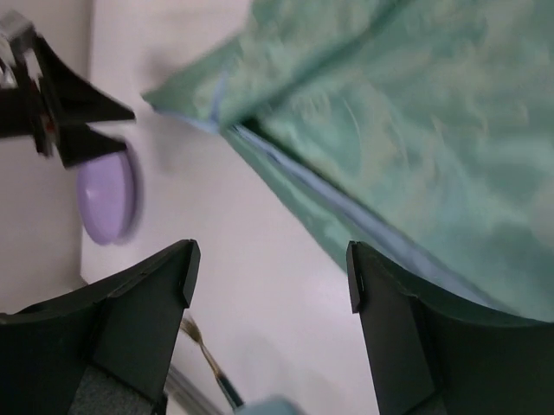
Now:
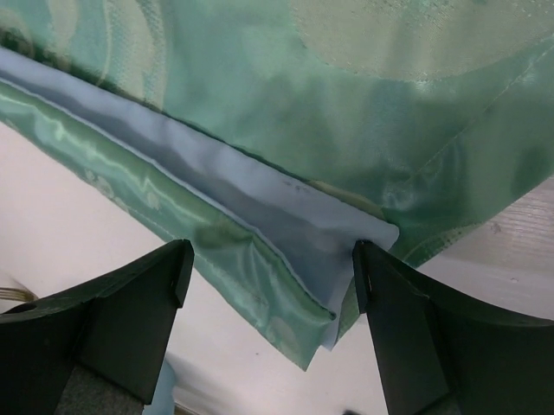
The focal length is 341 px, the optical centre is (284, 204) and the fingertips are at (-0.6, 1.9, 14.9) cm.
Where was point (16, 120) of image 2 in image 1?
[315, 219]
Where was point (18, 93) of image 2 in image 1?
[326, 204]
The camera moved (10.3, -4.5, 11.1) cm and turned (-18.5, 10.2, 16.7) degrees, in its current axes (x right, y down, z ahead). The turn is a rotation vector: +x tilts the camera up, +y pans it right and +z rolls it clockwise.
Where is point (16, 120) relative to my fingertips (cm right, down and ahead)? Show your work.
Same point in image 1: (315, 219)
Lens distortion: small
Corrected for the turn = (315, 219) rotated by (18.5, -10.2, -16.7) degrees = (241, 107)
Parallax in x = 241 − 16 = 225 px
Pixels from centre = 241 − 284 = -43 px
Depth = (focal length × move right − pixels from centre × move ahead) / parallax = (341 × 10.3 − (-43) × 11.1) / 225 = (3512.3 − (-477.3)) / 225 = 3989.6 / 225 = 17.7 cm
Right of the camera ≈ -14.2 cm
Down from the camera ≈ -4.5 cm
Offset = (right, down, depth) − fingertips = (-14.2, -4.5, 17.7) − (-0.6, 1.9, 14.9) = (-13.6, -6.4, 2.8) cm
Between the fingers? no
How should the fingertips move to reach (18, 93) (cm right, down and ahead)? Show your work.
Same point in image 1: (326, 204)
Lens distortion: small
Corrected for the turn = (326, 204) rotated by (18.5, -10.2, -16.7) degrees = (247, 88)
Parallax in x = 247 − 18 = 229 px
Pixels from centre = 247 − 284 = -37 px
Depth = (focal length × move right − pixels from centre × move ahead) / parallax = (341 × 10.3 − (-37) × 11.1) / 229 = (3512.3 − (-410.7)) / 229 = 3923 / 229 = 17.1 cm
Right of the camera ≈ -13.6 cm
Down from the camera ≈ -5.7 cm
Offset = (right, down, depth) − fingertips = (-13.6, -5.7, 17.1) − (-0.6, 1.9, 14.9) = (-13.0, -7.6, 2.2) cm
Between the fingers? no
